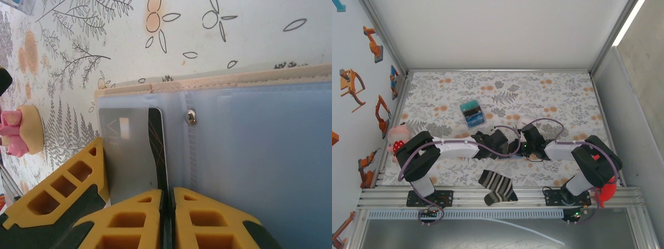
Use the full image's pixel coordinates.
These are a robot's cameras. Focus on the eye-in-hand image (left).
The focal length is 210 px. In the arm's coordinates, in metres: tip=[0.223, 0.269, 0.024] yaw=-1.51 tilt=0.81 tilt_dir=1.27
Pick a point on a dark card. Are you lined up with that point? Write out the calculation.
Dark card: pixel (158, 150)
Where the gripper would land if lowered vertically: (182, 190)
Error right in the picture: about -0.010 m
Error up in the picture: about 0.020 m
Picture right, in the arm's axes = (cos(yaw), sin(yaw)) = (cos(-1.51), sin(-1.51)) = (0.061, -0.998)
Picture up, in the arm's axes = (-sin(yaw), cos(yaw)) = (0.998, 0.061)
Move = error right * picture right + error up * picture up = -0.010 * (0.061, -0.998) + 0.020 * (0.998, 0.061) = (0.019, 0.011) m
New position = tip + move = (0.223, 0.269) + (0.019, 0.011) = (0.242, 0.280) m
Length of the move = sqrt(0.019^2 + 0.011^2) = 0.022 m
Lined up (within 0.02 m)? 0.022 >= 0.02, so no
